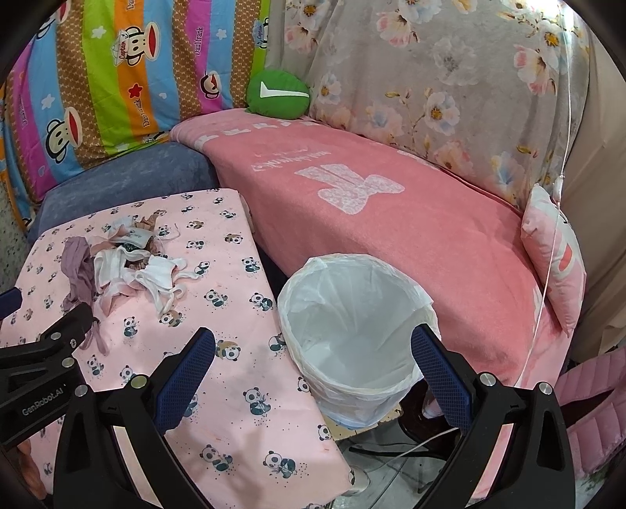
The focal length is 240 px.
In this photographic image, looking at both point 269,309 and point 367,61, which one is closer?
point 269,309

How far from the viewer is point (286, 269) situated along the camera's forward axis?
0.62 m

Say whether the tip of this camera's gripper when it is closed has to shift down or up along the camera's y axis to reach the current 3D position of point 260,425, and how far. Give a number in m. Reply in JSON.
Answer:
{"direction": "down", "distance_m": 0.144}

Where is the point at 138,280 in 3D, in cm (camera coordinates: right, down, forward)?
(-24.7, 2.4, 27.6)

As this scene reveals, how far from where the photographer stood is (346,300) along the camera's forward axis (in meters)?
0.48

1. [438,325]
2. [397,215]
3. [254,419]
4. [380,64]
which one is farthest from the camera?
[380,64]

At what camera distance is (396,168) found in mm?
732

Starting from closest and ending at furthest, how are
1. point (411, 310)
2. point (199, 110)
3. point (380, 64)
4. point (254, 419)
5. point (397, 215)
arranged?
point (254, 419) < point (411, 310) < point (397, 215) < point (380, 64) < point (199, 110)

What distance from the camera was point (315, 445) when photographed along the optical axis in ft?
0.70

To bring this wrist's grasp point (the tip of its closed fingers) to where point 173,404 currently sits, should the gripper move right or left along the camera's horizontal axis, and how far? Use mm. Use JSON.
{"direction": "left", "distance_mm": 52}

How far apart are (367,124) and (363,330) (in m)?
0.92

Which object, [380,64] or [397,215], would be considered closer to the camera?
[397,215]

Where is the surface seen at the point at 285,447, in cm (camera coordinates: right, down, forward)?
(-3.1, 20.0, 20.8)

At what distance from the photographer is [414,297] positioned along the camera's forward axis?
38.1 cm

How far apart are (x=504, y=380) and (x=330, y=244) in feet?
1.43

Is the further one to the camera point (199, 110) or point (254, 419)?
point (199, 110)

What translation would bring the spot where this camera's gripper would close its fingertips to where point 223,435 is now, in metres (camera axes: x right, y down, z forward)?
(-0.101, 0.154, 0.075)

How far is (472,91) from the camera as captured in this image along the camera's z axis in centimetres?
55.9

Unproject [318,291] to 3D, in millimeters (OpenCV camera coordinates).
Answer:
(7, 50, 434)

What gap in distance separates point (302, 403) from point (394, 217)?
41.4 centimetres

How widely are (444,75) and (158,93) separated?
45.05 inches

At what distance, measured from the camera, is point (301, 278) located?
0.38 metres

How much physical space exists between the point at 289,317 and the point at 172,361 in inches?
11.51

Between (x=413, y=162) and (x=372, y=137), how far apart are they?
283 millimetres

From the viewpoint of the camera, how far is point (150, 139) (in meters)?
0.81

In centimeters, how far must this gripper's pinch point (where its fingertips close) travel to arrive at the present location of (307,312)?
32.0

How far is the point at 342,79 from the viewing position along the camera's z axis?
885 mm
